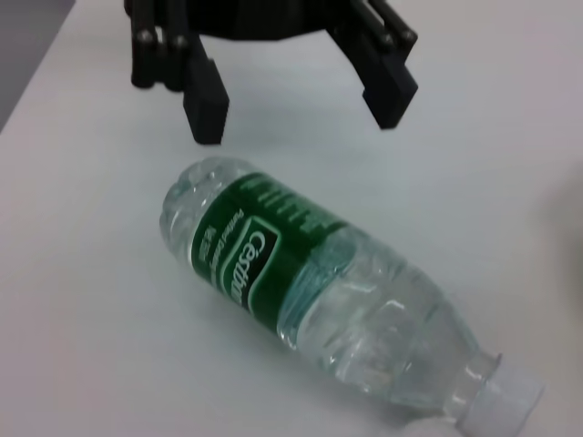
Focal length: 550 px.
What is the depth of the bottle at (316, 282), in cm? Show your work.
Actual size ≈ 17.7 cm
Endpoints: (172, 186), (523, 420)
Size in pixels = √((523 - 172)² + (420 - 186)²) = 422 px
Depth = focal length · actual size / size in pixels = 550 · 17.7 / 422 = 23.1 cm
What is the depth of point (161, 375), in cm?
24.5
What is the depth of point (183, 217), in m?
0.254
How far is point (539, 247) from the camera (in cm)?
31.3
